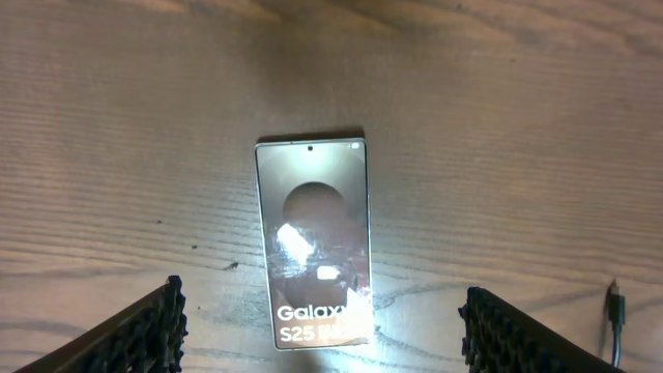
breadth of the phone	0.076 m
